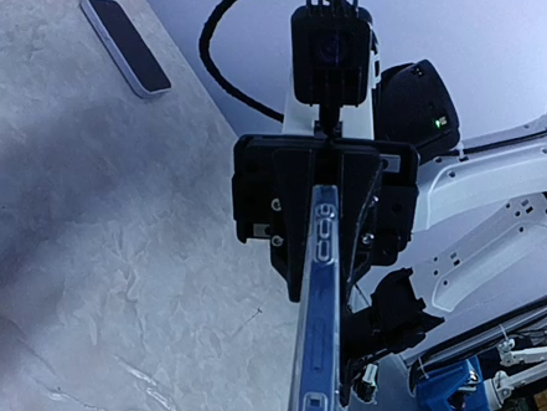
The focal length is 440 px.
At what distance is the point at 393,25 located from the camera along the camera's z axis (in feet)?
2.06

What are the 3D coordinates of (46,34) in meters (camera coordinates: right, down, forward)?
(-0.225, -0.172, 0.374)

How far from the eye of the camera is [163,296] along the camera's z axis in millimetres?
348

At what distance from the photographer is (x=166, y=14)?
698 millimetres

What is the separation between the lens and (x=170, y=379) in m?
0.31

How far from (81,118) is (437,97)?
299mm

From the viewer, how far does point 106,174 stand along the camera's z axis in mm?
362

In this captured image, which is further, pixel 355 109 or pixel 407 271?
pixel 407 271

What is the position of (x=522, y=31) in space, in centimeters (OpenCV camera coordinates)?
(38.8, -28.0, 57.7)

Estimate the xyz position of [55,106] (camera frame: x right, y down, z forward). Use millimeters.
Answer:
(-189, -88, 343)

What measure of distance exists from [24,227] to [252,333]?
0.25 meters

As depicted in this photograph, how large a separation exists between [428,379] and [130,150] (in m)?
0.70

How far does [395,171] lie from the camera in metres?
0.23

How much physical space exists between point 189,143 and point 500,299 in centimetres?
61.5

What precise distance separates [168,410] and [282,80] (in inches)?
21.40

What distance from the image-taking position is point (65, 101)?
35.7 cm

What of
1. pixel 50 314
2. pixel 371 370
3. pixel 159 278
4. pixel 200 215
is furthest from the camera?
pixel 371 370

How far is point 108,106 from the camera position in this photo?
0.41 metres

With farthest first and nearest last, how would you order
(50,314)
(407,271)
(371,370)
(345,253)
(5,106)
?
(371,370) → (407,271) → (5,106) → (50,314) → (345,253)

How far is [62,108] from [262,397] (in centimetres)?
32.2

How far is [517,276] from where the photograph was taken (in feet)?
2.31

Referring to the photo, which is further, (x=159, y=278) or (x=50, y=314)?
(x=159, y=278)

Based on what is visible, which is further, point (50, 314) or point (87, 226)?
point (87, 226)
